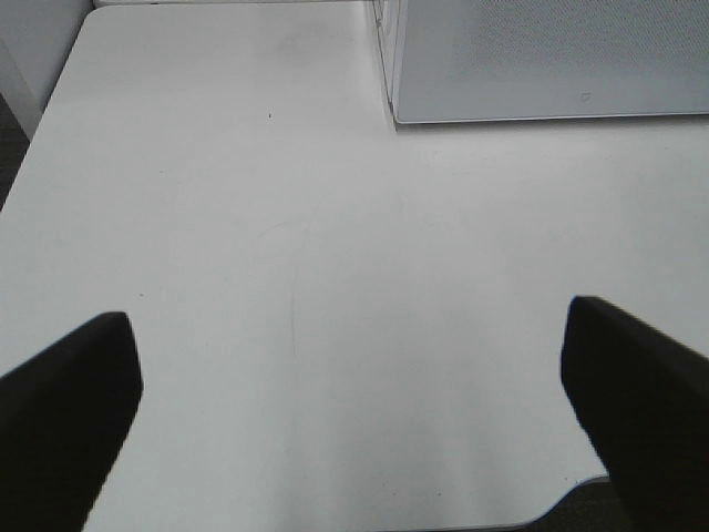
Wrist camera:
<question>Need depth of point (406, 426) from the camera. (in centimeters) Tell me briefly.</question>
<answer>36.6 cm.</answer>
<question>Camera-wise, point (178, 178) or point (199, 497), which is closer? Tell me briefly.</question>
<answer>Point (199, 497) is closest.</answer>
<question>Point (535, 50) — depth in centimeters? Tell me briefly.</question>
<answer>I'd say 48.4 cm.</answer>
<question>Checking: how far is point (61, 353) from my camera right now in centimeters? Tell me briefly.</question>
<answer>The camera is 9.7 cm from point (61, 353).</answer>
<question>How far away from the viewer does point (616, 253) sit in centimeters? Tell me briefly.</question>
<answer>Around 45.6 cm.</answer>
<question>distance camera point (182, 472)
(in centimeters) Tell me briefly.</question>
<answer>Roughly 34.7 cm from the viewpoint.</answer>
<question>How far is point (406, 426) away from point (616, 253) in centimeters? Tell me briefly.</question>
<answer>About 23.3 cm apart.</answer>
